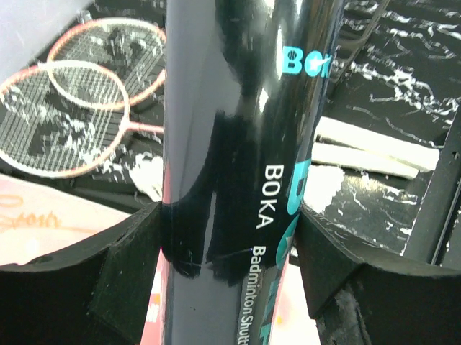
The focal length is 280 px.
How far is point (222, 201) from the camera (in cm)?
10.2
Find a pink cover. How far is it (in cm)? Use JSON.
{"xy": [39, 226], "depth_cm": 39.3}
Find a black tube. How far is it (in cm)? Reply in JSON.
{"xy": [245, 98], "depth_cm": 8.8}
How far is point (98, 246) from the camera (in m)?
0.09
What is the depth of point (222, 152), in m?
0.10
